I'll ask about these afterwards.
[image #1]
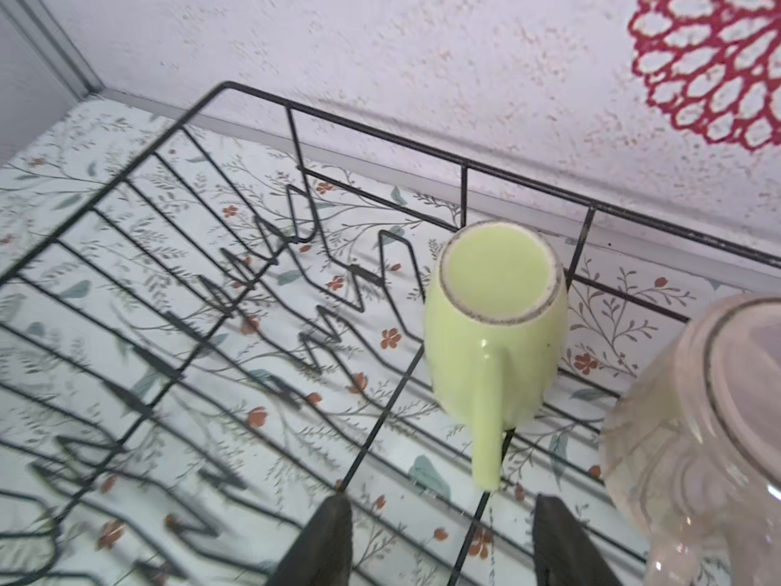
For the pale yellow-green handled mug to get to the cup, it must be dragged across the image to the right.
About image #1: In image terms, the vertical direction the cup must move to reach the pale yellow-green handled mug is up.
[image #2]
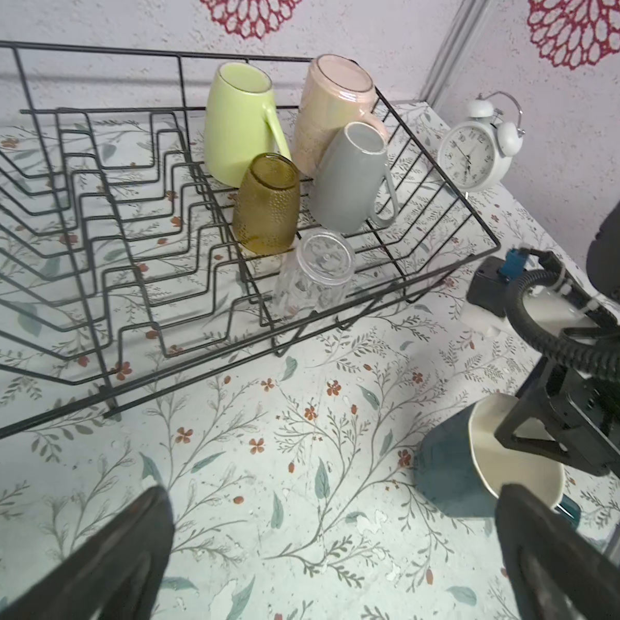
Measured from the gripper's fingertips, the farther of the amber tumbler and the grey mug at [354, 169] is the grey mug.
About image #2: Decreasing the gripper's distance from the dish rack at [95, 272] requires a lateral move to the left.
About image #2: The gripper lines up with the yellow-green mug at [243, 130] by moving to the left.
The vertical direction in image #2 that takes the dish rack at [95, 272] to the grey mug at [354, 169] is up.
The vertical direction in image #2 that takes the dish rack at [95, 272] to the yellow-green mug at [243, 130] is up.
